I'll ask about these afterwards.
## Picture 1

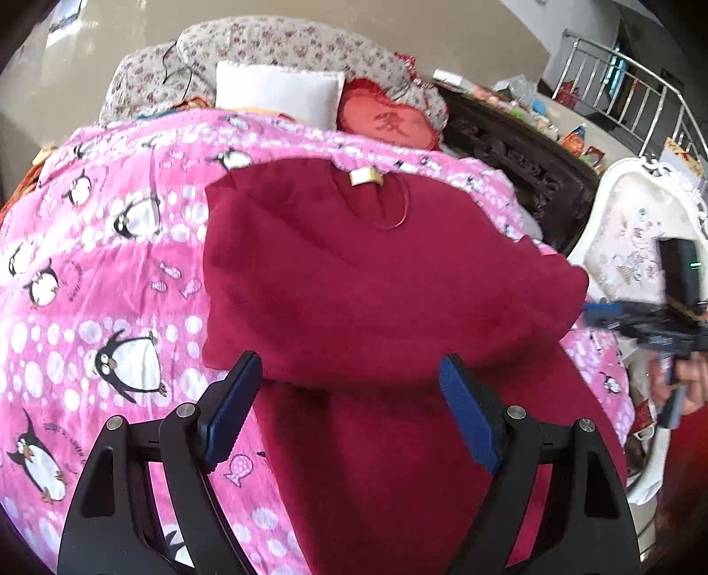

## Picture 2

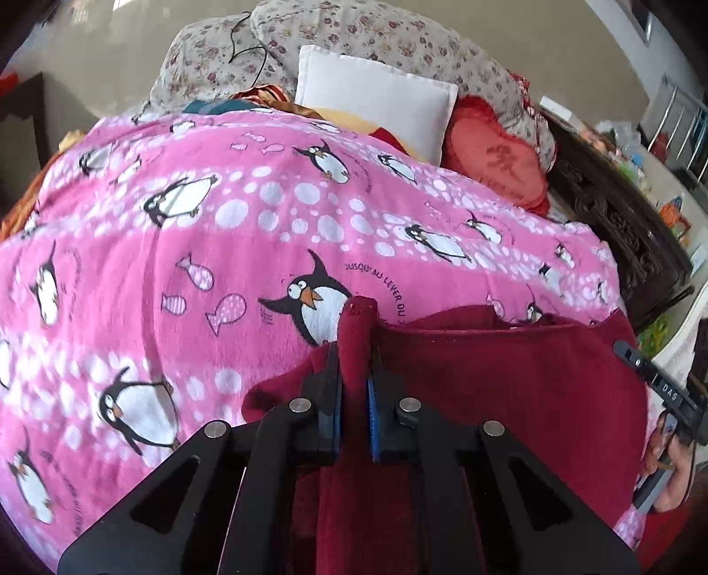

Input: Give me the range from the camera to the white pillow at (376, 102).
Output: 49.6 centimetres
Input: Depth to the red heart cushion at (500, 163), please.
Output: 61.5 centimetres
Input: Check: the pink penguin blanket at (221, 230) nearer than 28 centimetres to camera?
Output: yes
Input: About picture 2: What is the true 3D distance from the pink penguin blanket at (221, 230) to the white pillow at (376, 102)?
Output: 53.9 centimetres
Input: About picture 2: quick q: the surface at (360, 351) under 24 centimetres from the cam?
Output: yes
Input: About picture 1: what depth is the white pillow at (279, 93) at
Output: 61.5 centimetres
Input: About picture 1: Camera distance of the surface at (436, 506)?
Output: 12.9 centimetres
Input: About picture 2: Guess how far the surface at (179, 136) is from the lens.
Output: 19.8 centimetres
